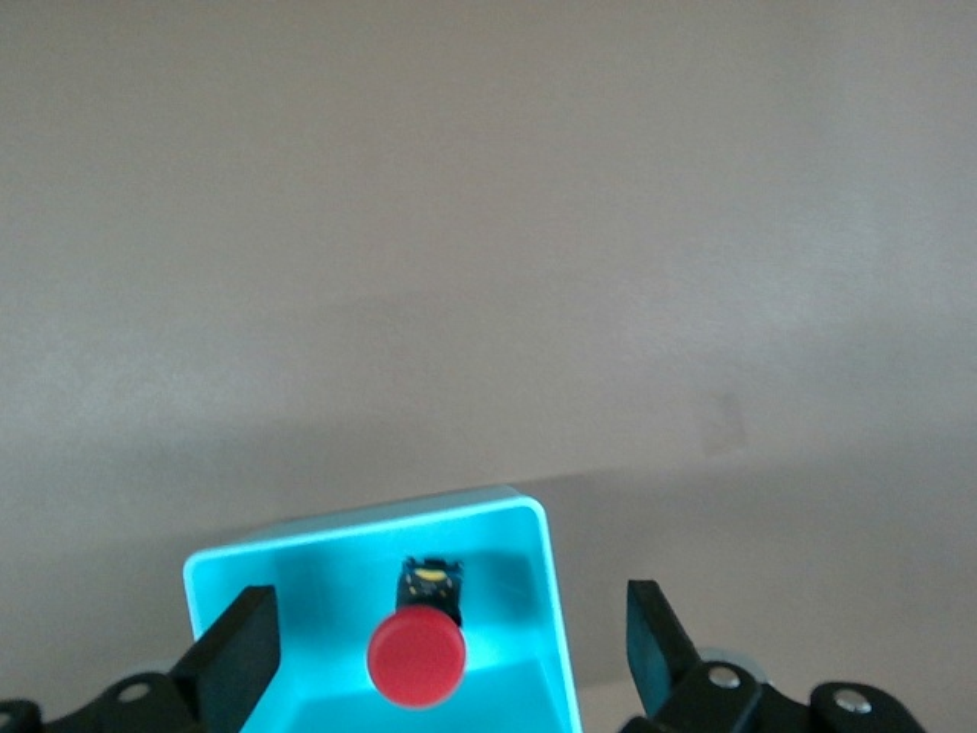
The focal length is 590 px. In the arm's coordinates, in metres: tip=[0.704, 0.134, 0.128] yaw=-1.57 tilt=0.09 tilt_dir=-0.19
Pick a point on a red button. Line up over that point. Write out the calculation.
Red button: at (415, 657)
Spot straight below the gripper: (468, 501)
Offset right in the image ≈ -0.019 m
Offset up in the image ≈ -0.045 m
Image right, in the arm's axes = (cos(yaw), sin(yaw)) = (cos(-1.57), sin(-1.57)) = (0.001, -1.000)
Image up, in the arm's axes = (-sin(yaw), cos(yaw)) = (1.000, 0.001)
Move = offset right × image right + offset up × image up = -0.019 × (0.001, -1.000) + (-0.045) × (1.000, 0.001) = (-0.045, 0.019) m
Goal = tip + move = (0.704, 0.134) + (-0.045, 0.019) = (0.659, 0.153) m
Length of the move = √((-0.045)² + 0.019²) = 0.049 m
Lined up to begin with (within 0.02 m)? 0.049 ≥ 0.02, so no
